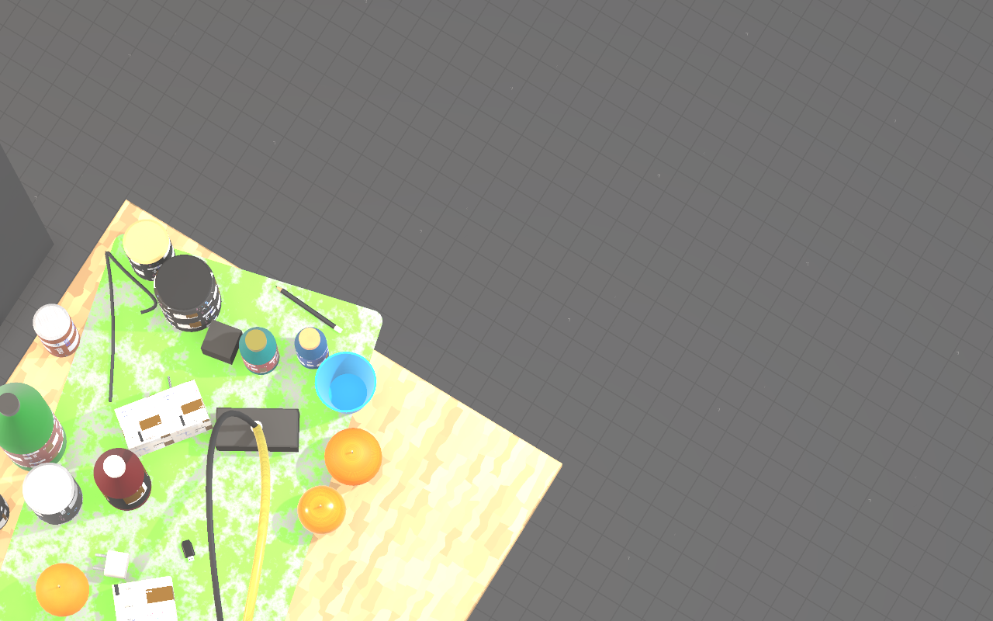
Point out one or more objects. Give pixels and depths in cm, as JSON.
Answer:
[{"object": "can", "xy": [56, 330], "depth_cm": 494.7}]

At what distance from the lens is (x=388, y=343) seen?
6045 mm

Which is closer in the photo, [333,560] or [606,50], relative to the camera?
[333,560]

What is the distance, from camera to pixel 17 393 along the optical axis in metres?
4.785

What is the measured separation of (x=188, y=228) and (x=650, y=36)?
0.879m

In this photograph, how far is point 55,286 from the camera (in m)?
6.063

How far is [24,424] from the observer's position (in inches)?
188.46

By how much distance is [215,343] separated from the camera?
503.5 centimetres

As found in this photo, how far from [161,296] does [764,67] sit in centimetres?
158.2

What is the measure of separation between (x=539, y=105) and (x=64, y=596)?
1.576 meters

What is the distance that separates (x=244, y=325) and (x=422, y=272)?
1.016 metres

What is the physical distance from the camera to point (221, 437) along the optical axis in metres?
5.008

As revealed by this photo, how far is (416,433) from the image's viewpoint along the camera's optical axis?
5.056 meters

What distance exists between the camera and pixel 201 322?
5.032 metres

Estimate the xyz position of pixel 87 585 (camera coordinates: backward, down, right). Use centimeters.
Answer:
(-496.3, 39.0, -58.1)

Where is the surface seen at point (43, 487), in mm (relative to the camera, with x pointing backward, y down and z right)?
(-4926, 249, -638)

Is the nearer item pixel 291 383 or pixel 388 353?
pixel 291 383
